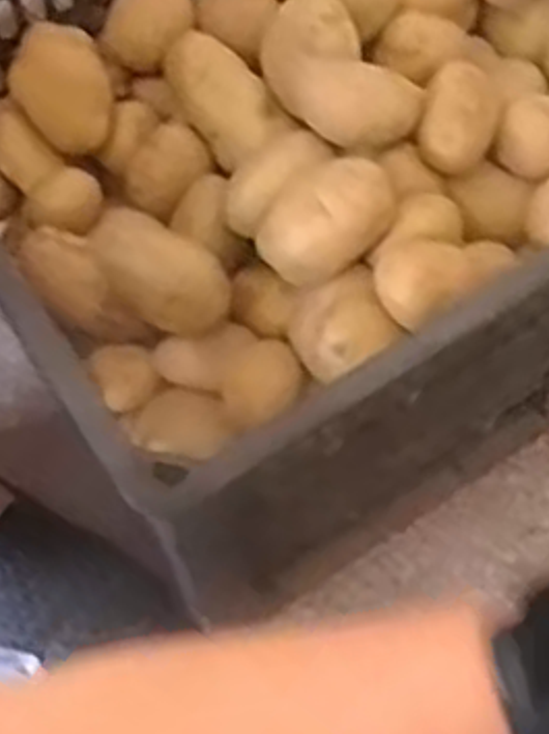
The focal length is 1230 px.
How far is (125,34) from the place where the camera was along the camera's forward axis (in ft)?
2.465

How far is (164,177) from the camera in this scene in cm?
71.5

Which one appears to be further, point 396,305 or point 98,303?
point 98,303

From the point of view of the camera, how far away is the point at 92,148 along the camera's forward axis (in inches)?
28.55

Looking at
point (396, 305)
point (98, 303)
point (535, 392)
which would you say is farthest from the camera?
point (535, 392)

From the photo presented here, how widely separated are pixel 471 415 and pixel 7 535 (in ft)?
0.986

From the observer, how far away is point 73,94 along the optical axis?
0.713 meters

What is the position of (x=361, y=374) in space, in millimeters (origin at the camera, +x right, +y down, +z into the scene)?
(41, 3, 570)

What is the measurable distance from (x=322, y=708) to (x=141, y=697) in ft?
0.148

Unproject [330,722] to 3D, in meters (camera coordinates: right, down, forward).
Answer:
(0.014, 0.088, 0.305)

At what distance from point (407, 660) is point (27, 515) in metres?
0.516

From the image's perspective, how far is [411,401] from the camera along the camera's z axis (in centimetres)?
66.0

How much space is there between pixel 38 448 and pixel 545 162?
0.416 m

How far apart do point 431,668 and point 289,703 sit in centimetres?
3.7

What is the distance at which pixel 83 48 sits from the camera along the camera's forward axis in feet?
2.339

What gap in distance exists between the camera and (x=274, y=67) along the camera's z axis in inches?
26.63

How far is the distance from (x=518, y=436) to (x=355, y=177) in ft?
0.967

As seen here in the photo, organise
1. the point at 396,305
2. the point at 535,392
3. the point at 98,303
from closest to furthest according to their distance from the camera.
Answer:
the point at 396,305 → the point at 98,303 → the point at 535,392

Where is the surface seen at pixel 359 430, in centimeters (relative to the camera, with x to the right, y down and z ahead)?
(4.5, 3.3, 64.5)

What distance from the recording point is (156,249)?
644 mm

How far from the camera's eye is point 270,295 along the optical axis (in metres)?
0.689
